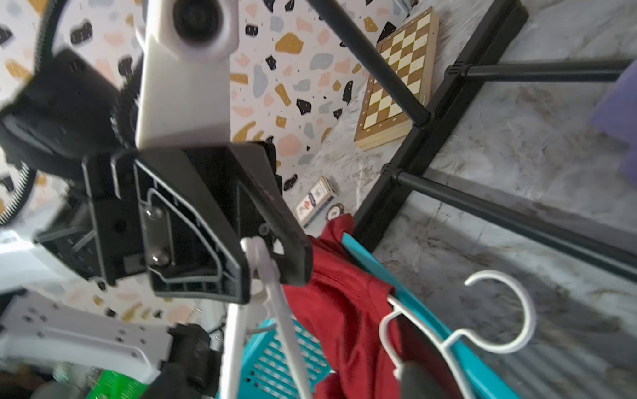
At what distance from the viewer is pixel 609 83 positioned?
33.4cm

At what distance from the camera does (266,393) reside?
38.3 centimetres

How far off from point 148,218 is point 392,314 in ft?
0.624

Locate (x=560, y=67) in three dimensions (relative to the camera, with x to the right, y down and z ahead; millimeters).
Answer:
(248, -127, 344)

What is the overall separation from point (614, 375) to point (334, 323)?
20.2cm

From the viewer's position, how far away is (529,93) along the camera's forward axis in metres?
0.392

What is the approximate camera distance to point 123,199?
13.9 cm

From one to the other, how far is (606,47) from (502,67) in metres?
0.092

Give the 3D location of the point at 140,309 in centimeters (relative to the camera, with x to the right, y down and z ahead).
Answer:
(-45.0, 25.7, 73.7)

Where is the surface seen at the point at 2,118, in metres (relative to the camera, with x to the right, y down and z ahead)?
(-0.183, -0.044, 0.164)

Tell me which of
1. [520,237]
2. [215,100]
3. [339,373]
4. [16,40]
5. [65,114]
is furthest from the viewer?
[16,40]

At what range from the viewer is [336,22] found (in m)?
0.343

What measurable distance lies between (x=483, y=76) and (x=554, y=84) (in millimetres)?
75

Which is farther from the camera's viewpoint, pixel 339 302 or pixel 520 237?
pixel 520 237

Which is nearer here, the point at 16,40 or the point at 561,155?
the point at 561,155

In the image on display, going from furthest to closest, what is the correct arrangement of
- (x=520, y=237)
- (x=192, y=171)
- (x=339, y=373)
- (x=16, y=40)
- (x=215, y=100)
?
1. (x=16, y=40)
2. (x=520, y=237)
3. (x=339, y=373)
4. (x=215, y=100)
5. (x=192, y=171)

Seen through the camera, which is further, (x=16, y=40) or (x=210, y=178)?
(x=16, y=40)

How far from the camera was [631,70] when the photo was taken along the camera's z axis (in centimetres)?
28.8

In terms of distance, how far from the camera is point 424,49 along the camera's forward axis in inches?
21.05

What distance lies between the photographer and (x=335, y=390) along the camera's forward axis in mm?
270

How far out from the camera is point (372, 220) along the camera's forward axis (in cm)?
43.9

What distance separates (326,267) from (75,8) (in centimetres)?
61.8

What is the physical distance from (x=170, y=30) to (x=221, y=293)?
10.3 cm
